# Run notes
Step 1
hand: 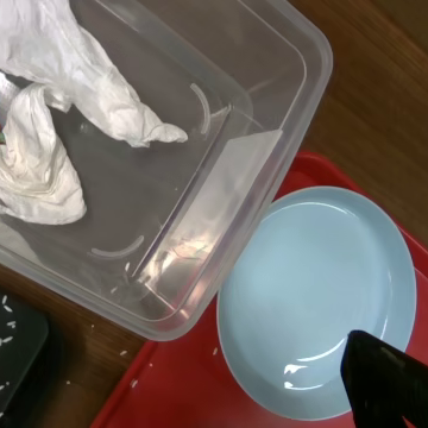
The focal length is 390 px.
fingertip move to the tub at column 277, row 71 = 7.4 centimetres right, 4.7 centimetres up, 18.2 centimetres forward.
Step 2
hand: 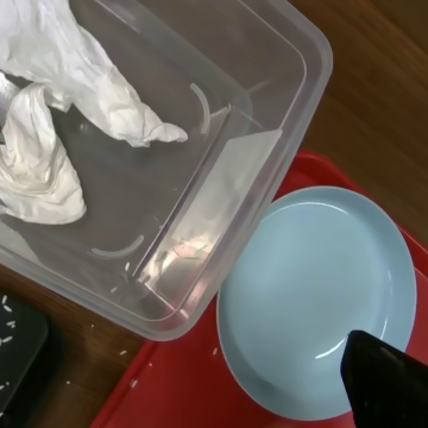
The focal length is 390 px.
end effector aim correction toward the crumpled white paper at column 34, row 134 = 7.8 centimetres left, 1.1 centimetres up.
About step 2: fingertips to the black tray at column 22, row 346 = 20.0 centimetres.
